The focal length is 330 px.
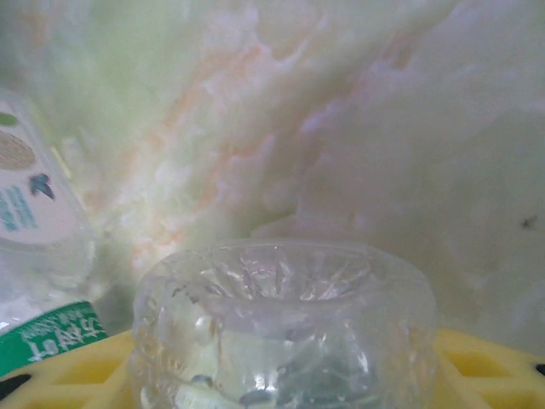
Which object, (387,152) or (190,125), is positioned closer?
(387,152)

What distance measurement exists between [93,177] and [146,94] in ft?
0.161

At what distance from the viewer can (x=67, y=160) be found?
0.163 meters

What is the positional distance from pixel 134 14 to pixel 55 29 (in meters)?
0.052

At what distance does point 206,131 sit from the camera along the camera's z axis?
129mm

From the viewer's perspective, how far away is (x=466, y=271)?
0.313 feet

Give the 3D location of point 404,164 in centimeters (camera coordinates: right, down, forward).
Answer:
(3.9, -1.3, 10.1)

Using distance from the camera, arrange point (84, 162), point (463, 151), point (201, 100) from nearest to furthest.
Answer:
1. point (463, 151)
2. point (201, 100)
3. point (84, 162)

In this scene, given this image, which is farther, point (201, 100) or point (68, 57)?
point (68, 57)

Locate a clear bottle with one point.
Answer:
(285, 298)

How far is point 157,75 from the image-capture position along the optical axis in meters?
0.137

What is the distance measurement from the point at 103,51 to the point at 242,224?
4.10 inches

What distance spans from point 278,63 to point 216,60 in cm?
2.6

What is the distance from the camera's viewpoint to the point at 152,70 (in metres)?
0.138

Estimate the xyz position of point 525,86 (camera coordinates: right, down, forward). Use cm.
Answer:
(6.7, -3.2, 8.8)

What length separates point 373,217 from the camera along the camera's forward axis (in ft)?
0.345

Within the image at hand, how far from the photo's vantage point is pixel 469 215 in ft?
0.310

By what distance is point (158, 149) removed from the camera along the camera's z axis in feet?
0.456
